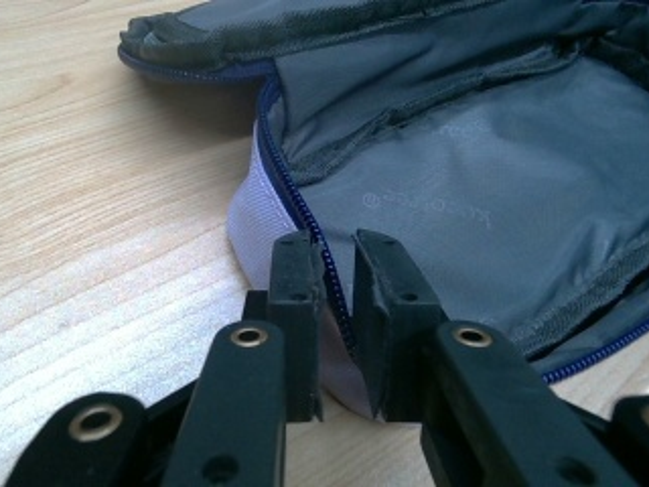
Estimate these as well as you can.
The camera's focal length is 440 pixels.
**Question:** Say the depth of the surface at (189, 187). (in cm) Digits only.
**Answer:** 15.6

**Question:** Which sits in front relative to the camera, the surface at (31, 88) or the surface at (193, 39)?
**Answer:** surface at (193, 39)

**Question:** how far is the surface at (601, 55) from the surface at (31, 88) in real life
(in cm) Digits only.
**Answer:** 26.2

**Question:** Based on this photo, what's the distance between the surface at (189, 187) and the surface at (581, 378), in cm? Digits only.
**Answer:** 13.4

